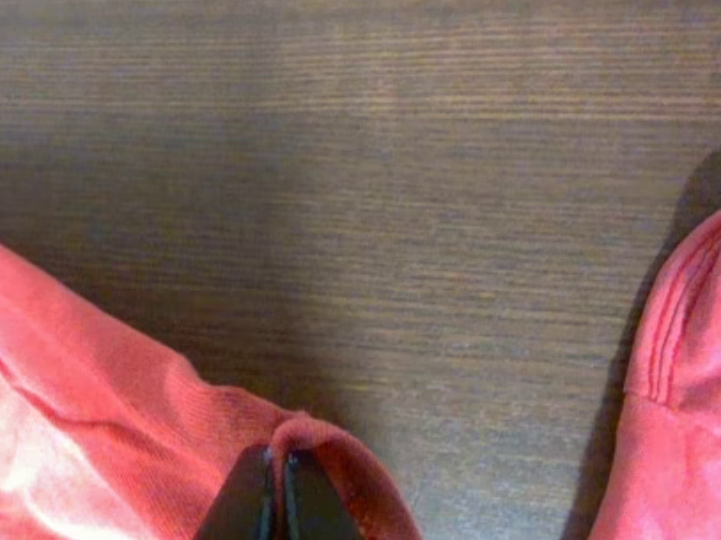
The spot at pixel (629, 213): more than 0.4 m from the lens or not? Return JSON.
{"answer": false}
